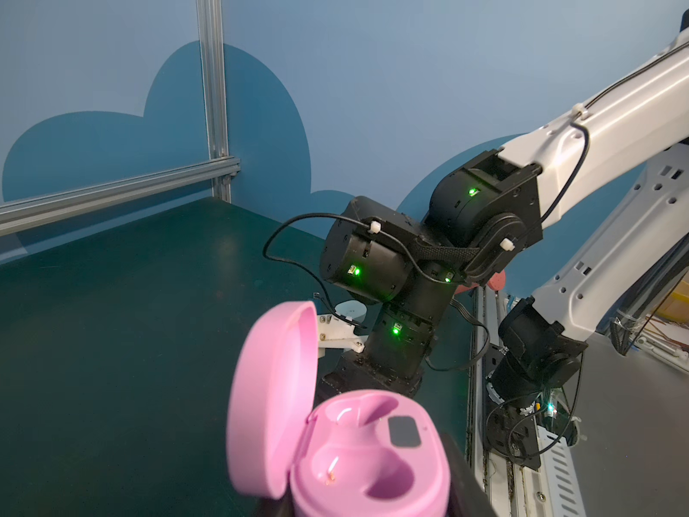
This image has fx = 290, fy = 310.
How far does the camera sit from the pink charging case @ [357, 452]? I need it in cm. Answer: approximately 6.9 cm
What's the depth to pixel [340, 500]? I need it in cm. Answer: approximately 5.9 cm
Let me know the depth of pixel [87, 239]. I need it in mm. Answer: approximately 540 mm
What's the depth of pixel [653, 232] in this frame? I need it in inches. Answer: approximately 10.3 in
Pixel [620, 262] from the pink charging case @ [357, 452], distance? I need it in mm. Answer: approximately 357 mm
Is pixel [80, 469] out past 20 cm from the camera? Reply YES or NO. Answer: YES
